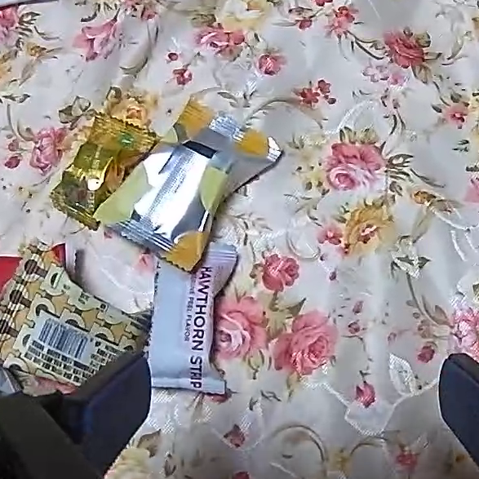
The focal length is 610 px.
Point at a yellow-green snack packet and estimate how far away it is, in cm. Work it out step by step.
Pixel: (115, 148)
Opposite edges: (73, 218), (128, 124)
Span in the image = √((128 - 73)² + (218 - 124)²) = 109 px
Real span ≈ 5.0 cm
Depth = focal length × real span / span in the image = 610 × 5.0 / 109 = 28.0 cm
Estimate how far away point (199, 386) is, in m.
0.23
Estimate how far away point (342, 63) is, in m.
0.30
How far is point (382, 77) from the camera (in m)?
0.29
